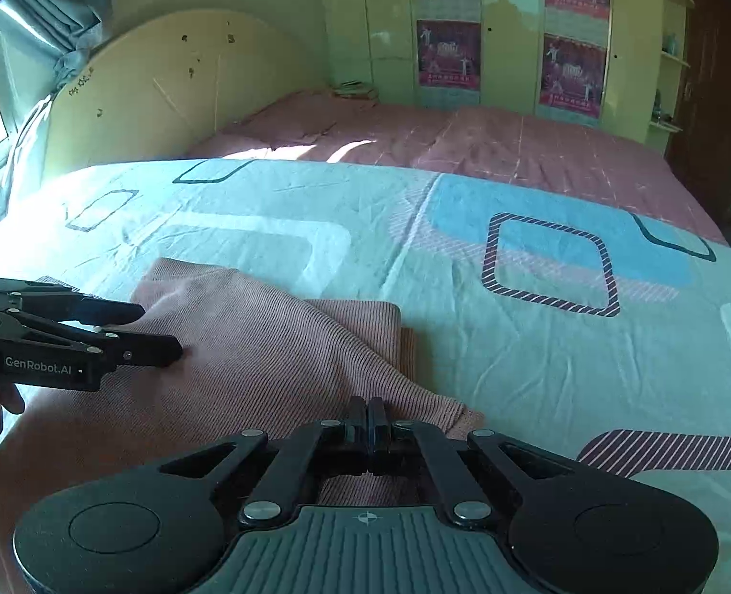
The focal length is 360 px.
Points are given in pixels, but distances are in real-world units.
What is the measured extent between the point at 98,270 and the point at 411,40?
231.2 cm

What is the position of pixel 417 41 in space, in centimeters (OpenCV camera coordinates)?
(32.9, -164.8, 183.8)

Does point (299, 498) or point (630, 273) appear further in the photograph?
point (630, 273)

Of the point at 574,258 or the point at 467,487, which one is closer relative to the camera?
the point at 467,487

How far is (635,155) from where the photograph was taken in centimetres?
112.4

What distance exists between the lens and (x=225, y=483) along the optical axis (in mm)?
61

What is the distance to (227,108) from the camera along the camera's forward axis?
1396mm

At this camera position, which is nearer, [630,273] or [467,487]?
[467,487]

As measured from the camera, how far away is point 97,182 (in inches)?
20.18

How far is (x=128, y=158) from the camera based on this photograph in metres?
1.00

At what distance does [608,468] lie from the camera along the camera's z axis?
0.14m

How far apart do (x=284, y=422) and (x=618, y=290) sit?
256 mm

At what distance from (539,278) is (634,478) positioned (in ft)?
0.52

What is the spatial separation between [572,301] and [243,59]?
177.9 centimetres

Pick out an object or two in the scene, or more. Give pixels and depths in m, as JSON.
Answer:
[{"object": "cream headboard", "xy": [176, 95], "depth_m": 1.106}]

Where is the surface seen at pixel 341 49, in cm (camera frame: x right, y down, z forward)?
(-16.9, -172.8, 203.5)

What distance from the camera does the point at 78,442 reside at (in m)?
0.13

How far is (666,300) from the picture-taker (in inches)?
8.43
